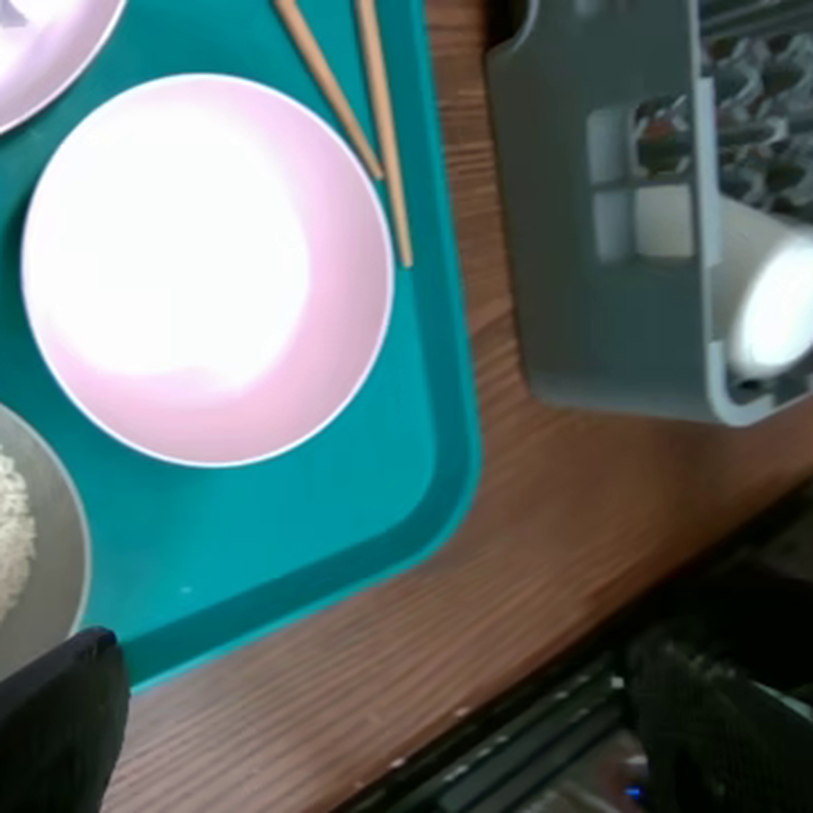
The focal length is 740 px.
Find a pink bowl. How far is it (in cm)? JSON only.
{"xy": [213, 267], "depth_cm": 26.5}
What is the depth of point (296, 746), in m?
0.331
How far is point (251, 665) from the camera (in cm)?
31.3
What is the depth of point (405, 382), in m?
0.328
